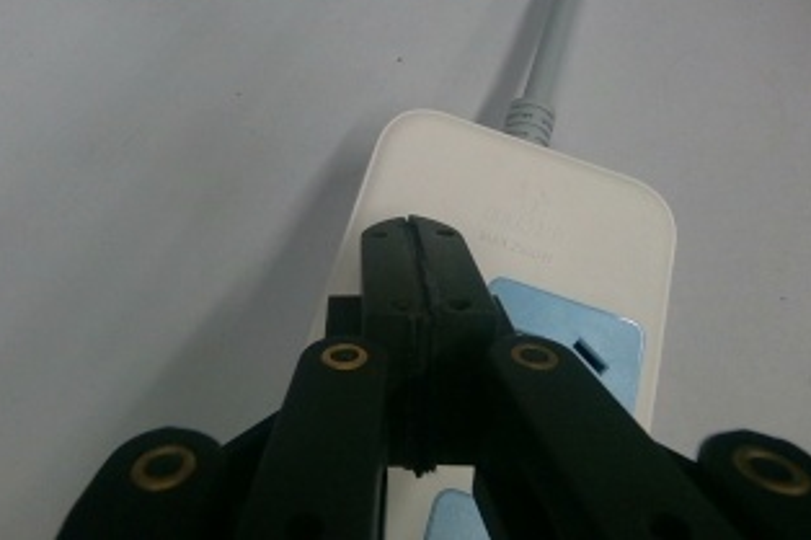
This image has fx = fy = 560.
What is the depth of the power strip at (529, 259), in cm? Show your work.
Actual size ≈ 6.9 cm
Endpoints: (363, 193), (665, 313)
Size in the image = sqrt((665 - 363)^2 + (313 - 193)^2) = 325 px
Distance = focal length * actual size / size in the image = 560 * 6.9 / 325 = 11.9 cm
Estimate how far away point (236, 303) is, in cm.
13.9
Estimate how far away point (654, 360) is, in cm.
11.6
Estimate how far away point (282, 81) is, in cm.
15.8
